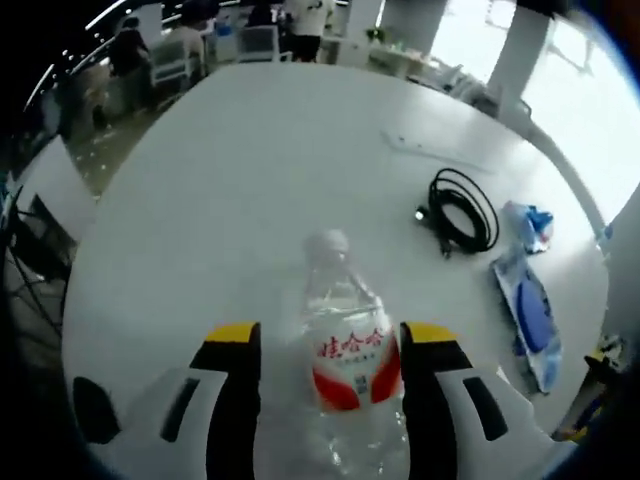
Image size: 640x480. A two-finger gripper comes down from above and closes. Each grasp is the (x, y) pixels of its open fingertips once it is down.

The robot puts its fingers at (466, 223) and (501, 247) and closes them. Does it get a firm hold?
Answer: Yes

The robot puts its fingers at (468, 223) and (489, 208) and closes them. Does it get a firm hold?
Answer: Yes

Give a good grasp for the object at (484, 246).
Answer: [[468, 219], [482, 268]]

